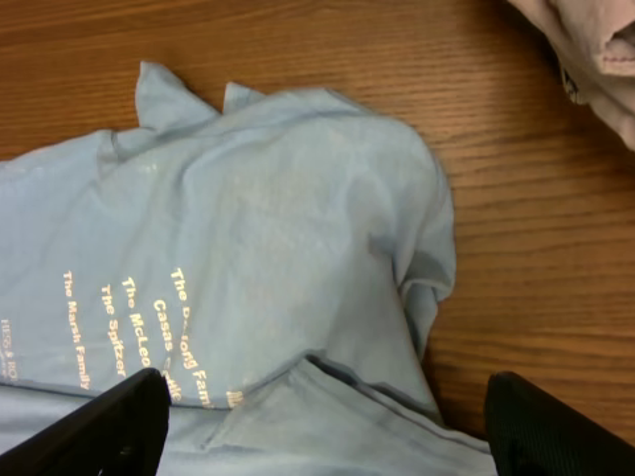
Depth to the surface at <430, 421>, please. (in cm)
Answer:
25.8
How far is the surface at <17, 280> away from the surface at <177, 319> (cm)?
Answer:
13.4
I need to know if the surface at <177, 319> is closer than 50 cm to the camera.
Answer:
yes
What's the distance between the surface at <512, 319> and the surface at <430, 421> (cm)?
Answer:
7.9
how far between the surface at <242, 218> and the surface at <324, 411>
(in cm)
Answer:
13.8
Tell me which of the surface at <17, 280> and the surface at <324, 411> is more distant from the lens.
Answer:
surface at <17, 280>
Would you say the surface at <99, 98> is behind the surface at <512, 319>, depth-wise, from the camera's view?
Answer:
yes
